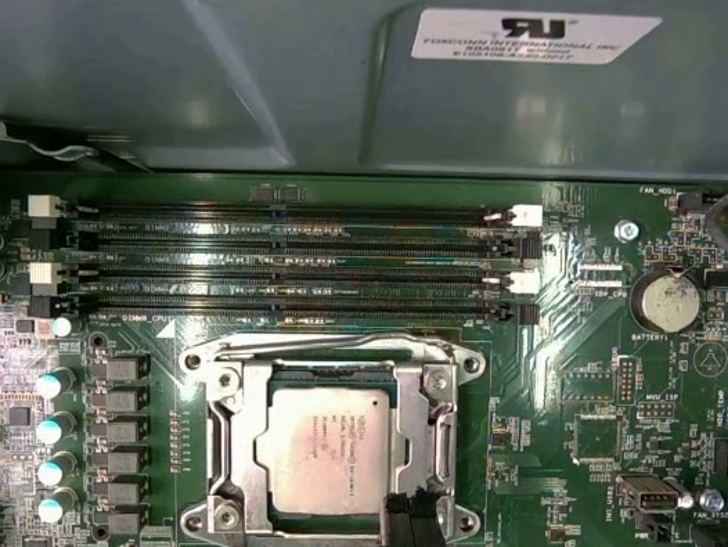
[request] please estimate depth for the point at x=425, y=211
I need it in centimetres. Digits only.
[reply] 18.2
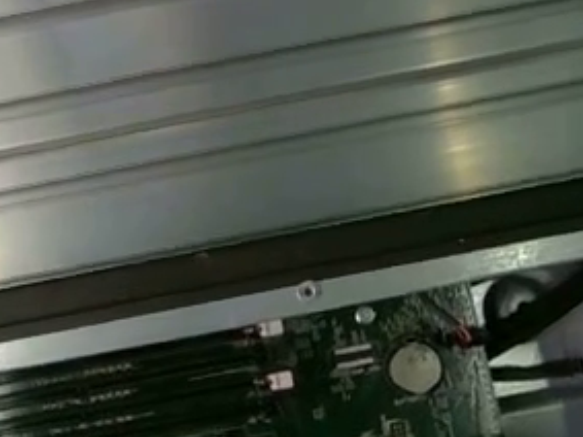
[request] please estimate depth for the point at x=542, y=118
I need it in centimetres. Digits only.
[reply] 38.7
